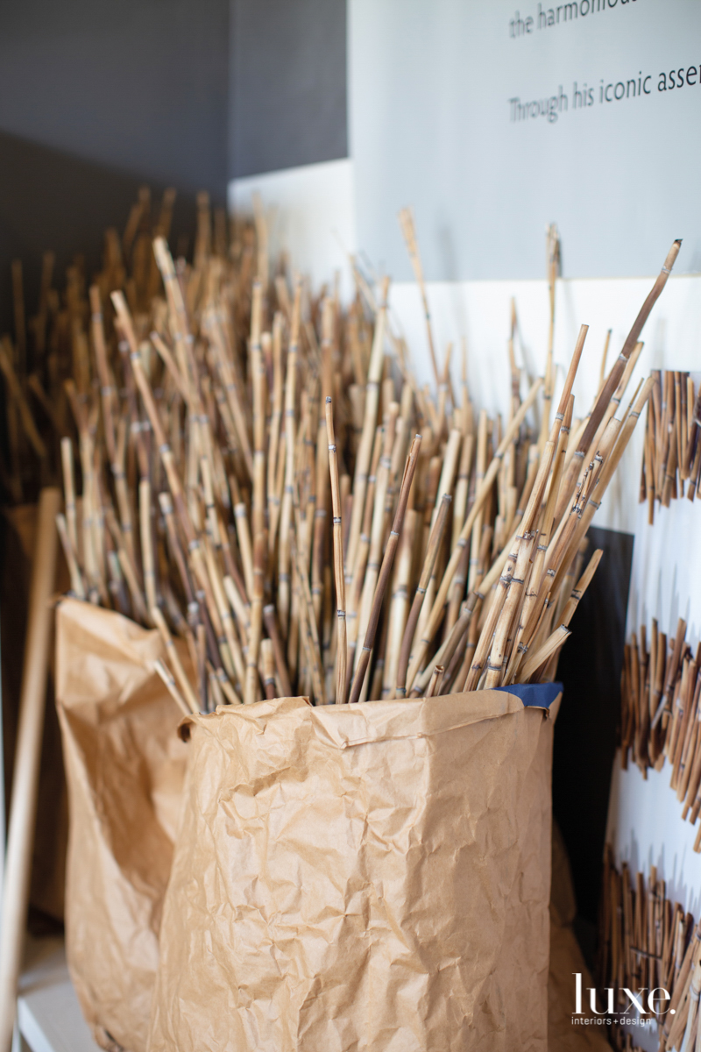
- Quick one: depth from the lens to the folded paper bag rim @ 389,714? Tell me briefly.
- Somewhere near 0.948 metres.
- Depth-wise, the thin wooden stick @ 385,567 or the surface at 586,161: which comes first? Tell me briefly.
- The thin wooden stick @ 385,567, I think.
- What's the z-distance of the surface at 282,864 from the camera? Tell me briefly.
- I'd say 0.997 metres.
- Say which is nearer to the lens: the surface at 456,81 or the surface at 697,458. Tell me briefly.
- Should be the surface at 697,458.
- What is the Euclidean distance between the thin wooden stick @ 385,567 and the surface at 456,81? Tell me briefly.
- I get 0.785 metres.
